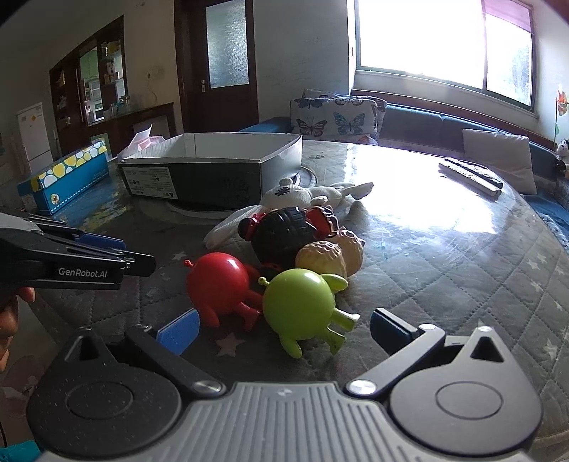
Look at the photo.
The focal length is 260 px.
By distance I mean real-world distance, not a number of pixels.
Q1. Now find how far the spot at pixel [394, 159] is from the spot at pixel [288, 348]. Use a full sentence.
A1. The actual distance between the spot at pixel [288, 348] and the spot at pixel [394, 159] is close to 53.8 centimetres.

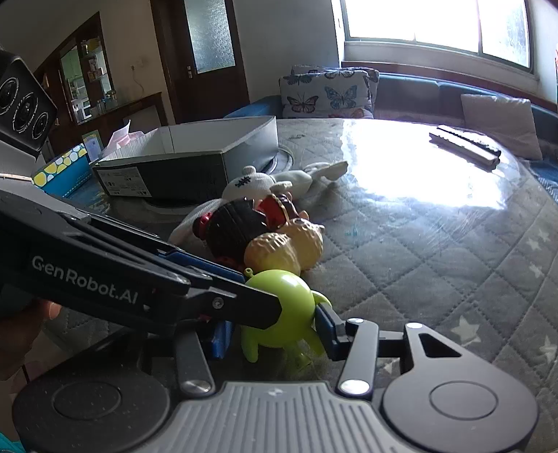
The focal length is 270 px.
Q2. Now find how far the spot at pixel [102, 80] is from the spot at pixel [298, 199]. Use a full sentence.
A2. The actual distance between the spot at pixel [298, 199] and the spot at pixel [102, 80] is close to 363.4 centimetres.

